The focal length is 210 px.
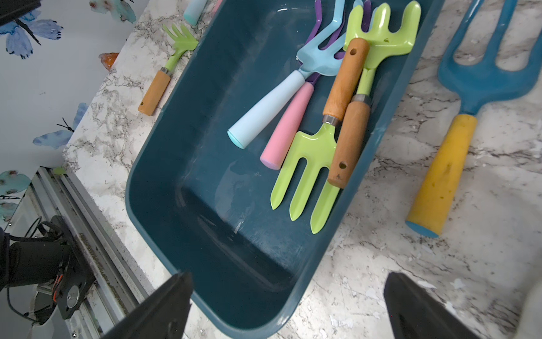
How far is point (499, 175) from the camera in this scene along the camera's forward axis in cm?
16.4

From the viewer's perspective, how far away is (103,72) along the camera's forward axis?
1.925 ft

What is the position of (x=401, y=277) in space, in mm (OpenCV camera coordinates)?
(53, 41, 84)

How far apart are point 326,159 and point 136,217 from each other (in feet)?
0.707

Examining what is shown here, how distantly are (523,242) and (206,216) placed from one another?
305 millimetres

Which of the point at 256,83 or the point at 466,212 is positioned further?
the point at 256,83

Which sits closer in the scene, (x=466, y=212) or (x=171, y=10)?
(x=466, y=212)

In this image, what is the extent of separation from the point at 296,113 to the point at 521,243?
0.212 meters

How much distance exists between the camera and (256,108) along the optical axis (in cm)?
22.3

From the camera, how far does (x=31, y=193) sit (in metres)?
0.546

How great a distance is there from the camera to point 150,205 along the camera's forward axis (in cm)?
27.1

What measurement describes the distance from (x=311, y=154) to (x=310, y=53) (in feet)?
0.373

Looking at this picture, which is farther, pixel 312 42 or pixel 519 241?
pixel 312 42

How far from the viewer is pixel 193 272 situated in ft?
0.670

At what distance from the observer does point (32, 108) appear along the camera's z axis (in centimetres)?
51.8

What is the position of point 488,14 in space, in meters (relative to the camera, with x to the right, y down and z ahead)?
(0.216, -0.144, 0.195)

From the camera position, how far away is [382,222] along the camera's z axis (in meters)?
0.194
